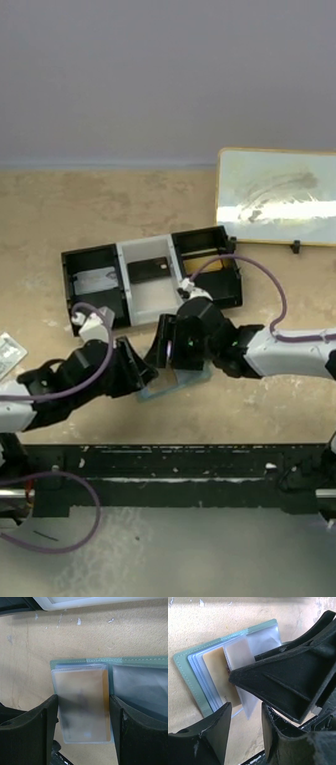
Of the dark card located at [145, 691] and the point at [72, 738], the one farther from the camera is the point at [72, 738].
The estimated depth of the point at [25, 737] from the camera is 6 cm.
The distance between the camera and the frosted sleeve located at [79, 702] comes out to 14 cm.
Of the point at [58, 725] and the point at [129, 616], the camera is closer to the point at [129, 616].
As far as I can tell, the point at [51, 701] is 12 cm from the camera.
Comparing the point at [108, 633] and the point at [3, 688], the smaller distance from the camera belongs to the point at [108, 633].
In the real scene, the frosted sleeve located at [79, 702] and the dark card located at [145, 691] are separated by 7 cm, point to point.
